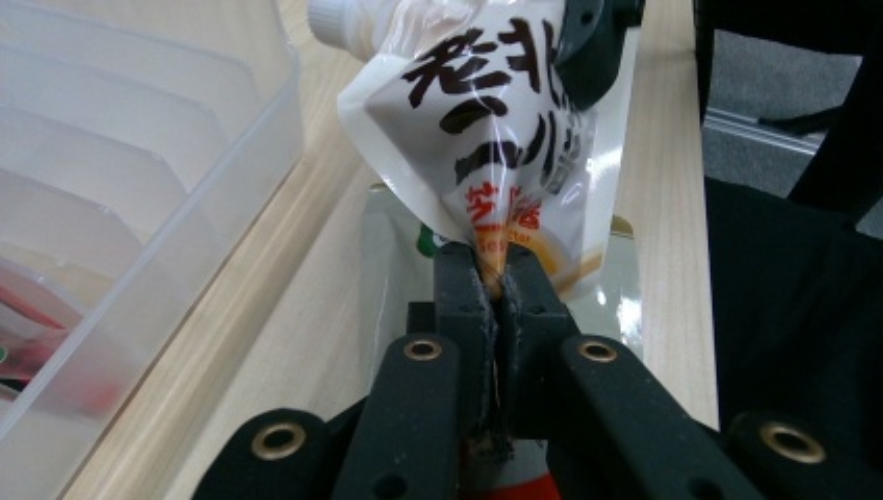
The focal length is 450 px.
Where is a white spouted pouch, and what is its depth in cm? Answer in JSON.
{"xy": [469, 132], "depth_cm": 9.0}
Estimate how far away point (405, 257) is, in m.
0.19
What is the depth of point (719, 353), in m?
0.28
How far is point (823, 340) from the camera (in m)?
0.26
